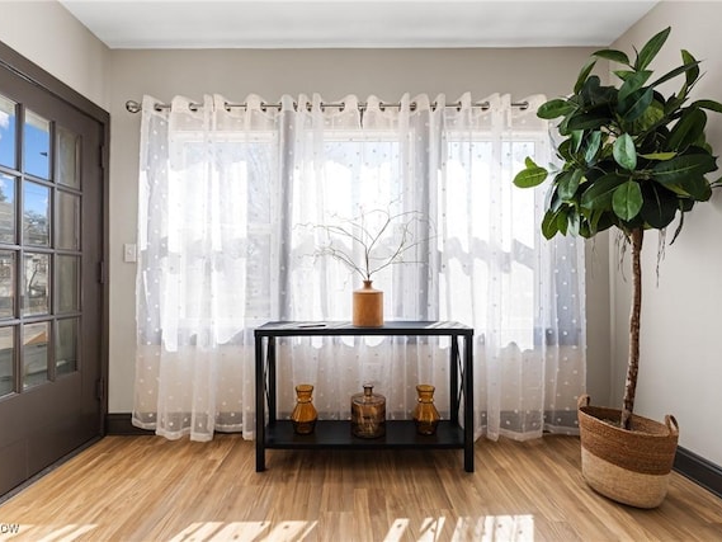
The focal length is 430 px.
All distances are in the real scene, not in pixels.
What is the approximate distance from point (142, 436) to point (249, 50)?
244 centimetres

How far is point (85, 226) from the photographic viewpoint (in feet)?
8.10

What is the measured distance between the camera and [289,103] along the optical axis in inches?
99.9

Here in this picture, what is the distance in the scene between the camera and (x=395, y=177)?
255cm

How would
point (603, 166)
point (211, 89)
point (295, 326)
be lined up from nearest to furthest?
point (603, 166) < point (295, 326) < point (211, 89)

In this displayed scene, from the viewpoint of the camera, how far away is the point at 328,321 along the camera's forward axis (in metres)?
2.46

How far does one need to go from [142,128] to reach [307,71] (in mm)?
1036

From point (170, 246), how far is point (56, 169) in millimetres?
679

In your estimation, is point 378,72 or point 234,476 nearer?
point 234,476

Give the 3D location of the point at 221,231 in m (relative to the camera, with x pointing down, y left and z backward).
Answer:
(-0.23, 0.81, -2.50)

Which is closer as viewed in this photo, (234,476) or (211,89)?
(234,476)

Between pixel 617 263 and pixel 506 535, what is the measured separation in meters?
1.74

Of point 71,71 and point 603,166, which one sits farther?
point 71,71

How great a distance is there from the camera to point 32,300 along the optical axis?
83.1 inches

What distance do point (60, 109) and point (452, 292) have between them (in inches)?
92.7

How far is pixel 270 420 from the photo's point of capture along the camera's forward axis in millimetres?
2422

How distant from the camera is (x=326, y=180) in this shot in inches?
99.9

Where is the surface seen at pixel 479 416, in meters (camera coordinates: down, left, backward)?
(0.85, -0.69, -2.55)

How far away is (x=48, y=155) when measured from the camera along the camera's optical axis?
221 cm

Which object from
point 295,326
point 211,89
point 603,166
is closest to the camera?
point 603,166

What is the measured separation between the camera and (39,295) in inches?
85.1

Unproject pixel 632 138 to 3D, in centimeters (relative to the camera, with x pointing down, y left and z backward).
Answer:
(-54, -110, -178)

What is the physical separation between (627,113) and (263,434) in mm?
2162
